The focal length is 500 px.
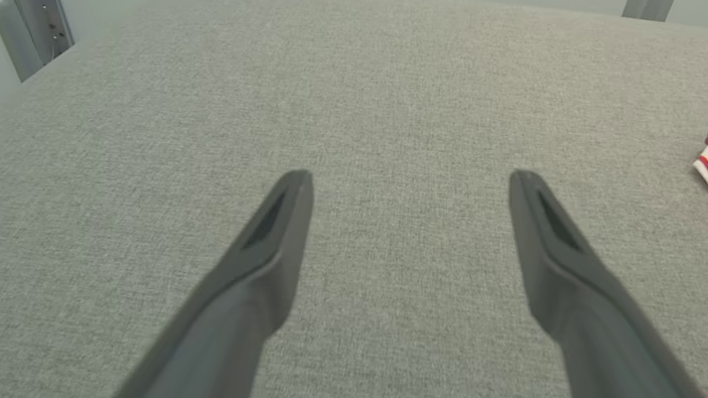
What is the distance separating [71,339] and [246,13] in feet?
0.99

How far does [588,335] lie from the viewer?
69 millimetres

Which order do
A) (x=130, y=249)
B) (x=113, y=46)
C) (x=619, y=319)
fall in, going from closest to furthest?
(x=619, y=319) < (x=130, y=249) < (x=113, y=46)

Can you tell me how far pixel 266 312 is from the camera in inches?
3.27

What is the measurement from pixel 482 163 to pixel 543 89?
96mm

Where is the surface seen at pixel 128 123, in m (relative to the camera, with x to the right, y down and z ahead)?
(-0.132, -0.045, 0.297)

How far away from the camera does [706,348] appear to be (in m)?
0.20

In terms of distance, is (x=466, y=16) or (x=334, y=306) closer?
(x=334, y=306)

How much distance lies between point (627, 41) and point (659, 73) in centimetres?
6.2

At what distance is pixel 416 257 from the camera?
225mm

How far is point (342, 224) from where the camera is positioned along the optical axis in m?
0.24

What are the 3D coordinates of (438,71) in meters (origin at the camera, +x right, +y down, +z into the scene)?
(0.060, -0.090, 0.337)

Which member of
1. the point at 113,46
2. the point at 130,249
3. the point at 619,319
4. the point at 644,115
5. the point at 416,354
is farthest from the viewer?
the point at 113,46

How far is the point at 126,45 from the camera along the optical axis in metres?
0.38

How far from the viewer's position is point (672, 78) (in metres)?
0.34

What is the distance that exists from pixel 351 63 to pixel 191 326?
295mm

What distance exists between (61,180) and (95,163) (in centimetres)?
1.8

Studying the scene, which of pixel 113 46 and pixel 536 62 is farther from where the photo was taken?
pixel 113 46

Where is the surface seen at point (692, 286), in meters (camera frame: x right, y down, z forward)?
(0.154, 0.040, 0.214)

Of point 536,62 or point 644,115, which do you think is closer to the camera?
point 644,115

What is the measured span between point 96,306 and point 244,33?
0.810 ft

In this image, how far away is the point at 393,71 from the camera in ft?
1.10

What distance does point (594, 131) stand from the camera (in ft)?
0.94
